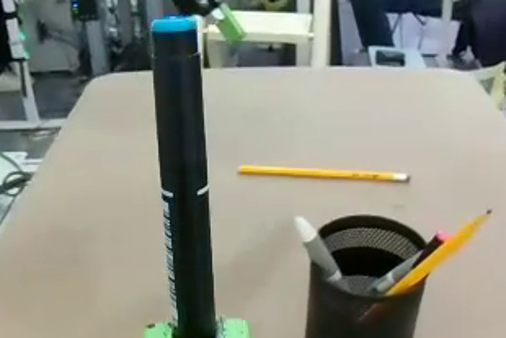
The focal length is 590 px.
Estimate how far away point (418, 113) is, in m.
0.727
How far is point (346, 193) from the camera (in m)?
0.591
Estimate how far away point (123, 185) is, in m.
0.636
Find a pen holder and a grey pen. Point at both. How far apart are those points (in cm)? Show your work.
Pen holder: at (358, 333), depth ≈ 36.6 cm
Grey pen: at (314, 244), depth ≈ 35.9 cm
Gap across the image ≈ 6.6 cm
Depth gap = 36.6 − 35.9 = 0.7 cm
Straight-line distance = √(gap across the image² + depth gap²) = √(6.6² + 0.7²) = 6.6 cm
